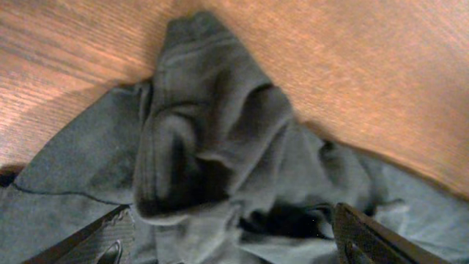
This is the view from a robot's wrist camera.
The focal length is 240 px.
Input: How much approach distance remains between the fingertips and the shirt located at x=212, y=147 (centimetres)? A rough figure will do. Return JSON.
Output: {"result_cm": 6}
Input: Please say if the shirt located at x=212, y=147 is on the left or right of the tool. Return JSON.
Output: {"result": "left"}
